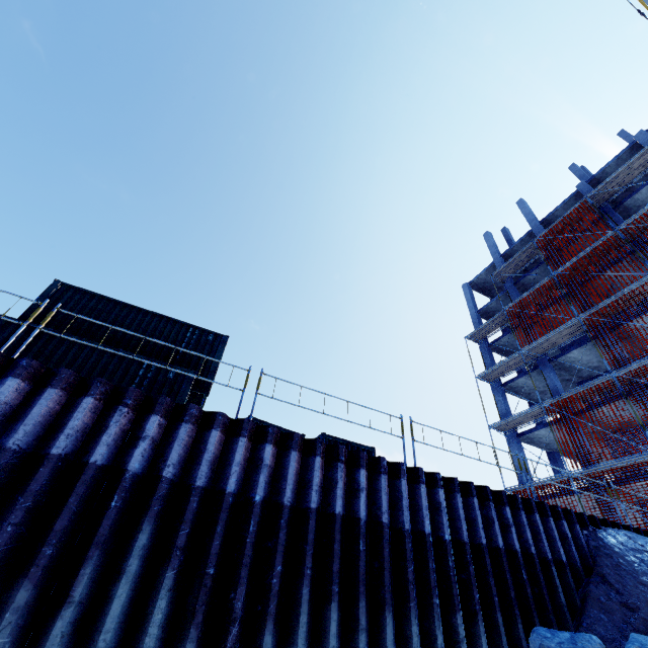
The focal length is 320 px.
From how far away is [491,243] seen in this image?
31.8 m

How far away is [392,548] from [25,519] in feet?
18.5

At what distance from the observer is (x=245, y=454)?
5727 mm

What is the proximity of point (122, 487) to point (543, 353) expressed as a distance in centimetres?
2592

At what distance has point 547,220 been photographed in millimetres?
27297

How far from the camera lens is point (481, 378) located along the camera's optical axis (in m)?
25.0

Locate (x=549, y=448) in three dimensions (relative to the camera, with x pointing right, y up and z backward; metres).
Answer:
(16.26, -8.95, -23.39)

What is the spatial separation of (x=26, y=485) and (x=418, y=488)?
21.7 ft

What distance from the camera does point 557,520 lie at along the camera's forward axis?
27.1 feet

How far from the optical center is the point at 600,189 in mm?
21562

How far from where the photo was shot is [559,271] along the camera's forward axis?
855 inches

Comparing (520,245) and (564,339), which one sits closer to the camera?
(564,339)

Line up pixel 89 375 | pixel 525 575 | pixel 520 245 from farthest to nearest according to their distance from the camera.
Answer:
pixel 520 245
pixel 89 375
pixel 525 575

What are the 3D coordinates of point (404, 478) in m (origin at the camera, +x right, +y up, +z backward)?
(1.70, -3.26, -6.84)

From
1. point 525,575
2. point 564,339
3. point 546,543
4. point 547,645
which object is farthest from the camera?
point 564,339

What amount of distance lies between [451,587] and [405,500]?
1.58 metres

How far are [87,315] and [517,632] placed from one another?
13990 mm

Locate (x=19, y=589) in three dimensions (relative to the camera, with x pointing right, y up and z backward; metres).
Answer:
(-3.47, -3.03, -3.70)

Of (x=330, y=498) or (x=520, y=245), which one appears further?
(x=520, y=245)

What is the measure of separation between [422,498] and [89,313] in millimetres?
11607

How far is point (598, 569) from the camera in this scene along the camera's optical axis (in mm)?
7484

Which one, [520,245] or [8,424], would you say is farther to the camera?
[520,245]

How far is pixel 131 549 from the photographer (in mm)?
4328
